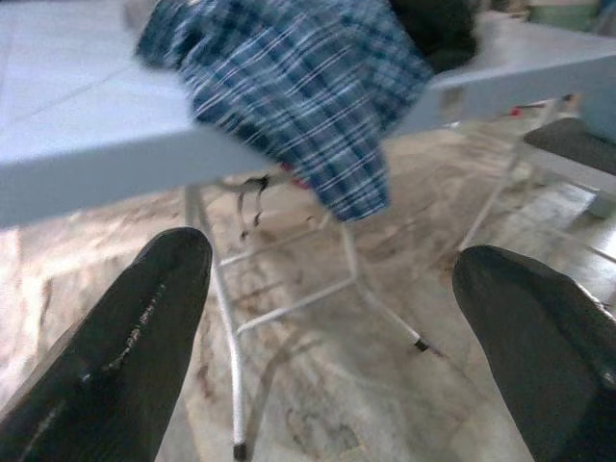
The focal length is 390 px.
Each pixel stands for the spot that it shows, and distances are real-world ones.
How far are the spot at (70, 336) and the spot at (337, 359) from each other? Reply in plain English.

Straight-line distance, the spot at (70, 336) to the spot at (337, 359): 95.2 cm.

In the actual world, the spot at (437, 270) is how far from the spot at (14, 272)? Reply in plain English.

The segment joining the spot at (437, 270) and the spot at (14, 272) has a length of 128.5 cm.

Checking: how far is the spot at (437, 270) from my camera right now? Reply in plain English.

The depth of the spot at (437, 270) is 121.3 cm.

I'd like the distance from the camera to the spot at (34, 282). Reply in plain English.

The camera depth at the spot at (34, 282) is 115.8 cm.

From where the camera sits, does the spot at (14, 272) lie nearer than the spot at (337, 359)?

No

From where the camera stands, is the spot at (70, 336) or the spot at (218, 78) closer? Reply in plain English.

Out of the spot at (70, 336) and the spot at (218, 78), closest to the camera is the spot at (70, 336).

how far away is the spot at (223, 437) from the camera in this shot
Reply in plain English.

The camera is separated from the spot at (223, 437) by 81.7 cm.

